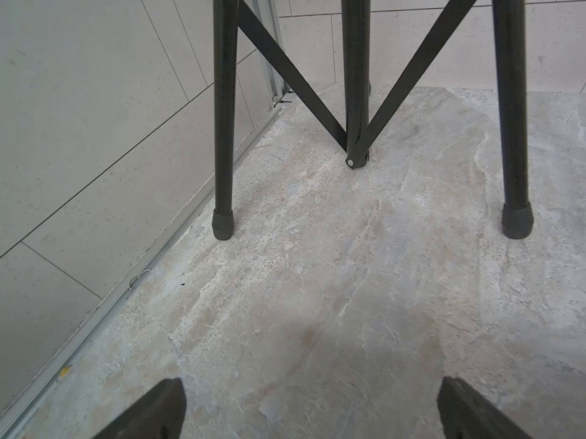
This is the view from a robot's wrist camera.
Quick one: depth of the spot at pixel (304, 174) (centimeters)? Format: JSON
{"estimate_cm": 28.0}
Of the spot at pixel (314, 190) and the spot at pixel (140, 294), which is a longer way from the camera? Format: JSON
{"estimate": "spot at pixel (314, 190)"}
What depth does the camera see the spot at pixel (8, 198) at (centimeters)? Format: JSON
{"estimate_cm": 22.0}
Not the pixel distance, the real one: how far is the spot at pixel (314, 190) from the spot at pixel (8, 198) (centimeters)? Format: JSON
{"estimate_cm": 23.3}
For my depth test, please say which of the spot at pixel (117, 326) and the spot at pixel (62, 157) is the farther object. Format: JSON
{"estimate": "spot at pixel (62, 157)"}
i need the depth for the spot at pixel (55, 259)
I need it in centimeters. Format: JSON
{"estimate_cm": 25.1}
